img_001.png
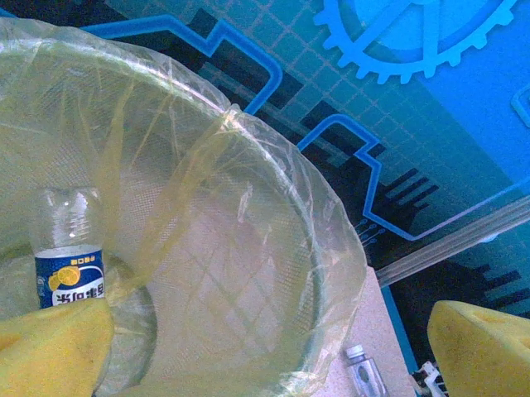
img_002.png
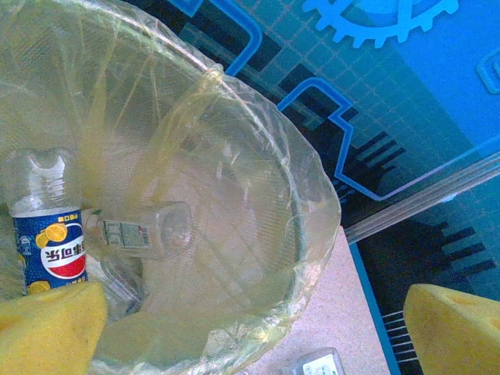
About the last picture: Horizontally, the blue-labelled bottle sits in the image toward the left.
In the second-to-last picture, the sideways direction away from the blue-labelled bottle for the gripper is right.
